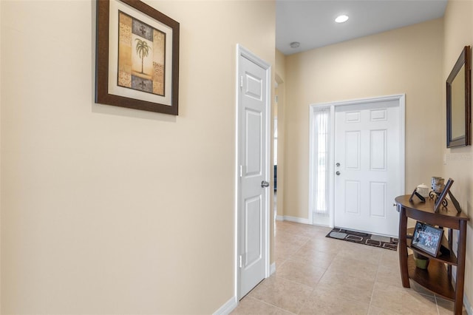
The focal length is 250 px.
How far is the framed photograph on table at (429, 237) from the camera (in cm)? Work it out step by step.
Edge pixels: (412, 235), (440, 243)
Real size ≈ 25.0 cm
Size in pixels = sqrt((440 - 412)^2 + (243 - 235)^2) = 29 px
Depth = focal length * real size / size in pixels = 250 * 25.0 / 29 = 215.5 cm
